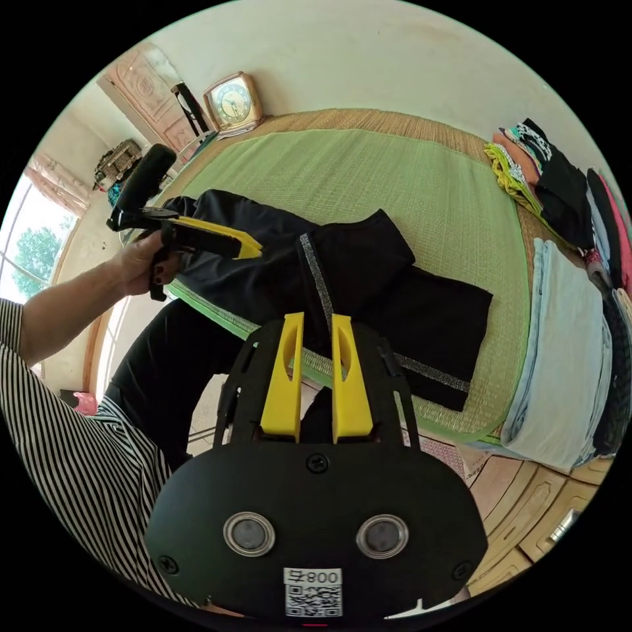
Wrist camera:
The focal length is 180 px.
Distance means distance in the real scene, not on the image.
Question: distance the spot at 345,403 and the spot at 442,211
Use a full sentence.
Answer: The estimated distance from the spot at 442,211 to the spot at 345,403 is 32.8 cm.

Question: Does the gap between the lens and the spot at 372,382 exceed 9.8 cm? (Y/N)
Answer: N

Question: Which is further into the scene, the spot at 345,403 or the spot at 387,267? Use a full sentence.
Answer: Comparing the spot at 387,267 and the spot at 345,403, the more distant object is the spot at 387,267.

Question: If you measured straight from the spot at 345,200 to the spot at 387,267 with a ruler, what would you get? Use a full sentence.
Answer: In the real scene, the spot at 345,200 and the spot at 387,267 are separated by 15.3 cm, point to point.

Question: How far away from the viewer does the spot at 345,200 sit? Use a full sentence.
Answer: The camera depth at the spot at 345,200 is 27.2 cm.

Question: Which is at less depth: the spot at 170,324 or the spot at 442,211? Use a full sentence.
Answer: In the depth comparison of the spot at 170,324 and the spot at 442,211, the closer one is the spot at 442,211.

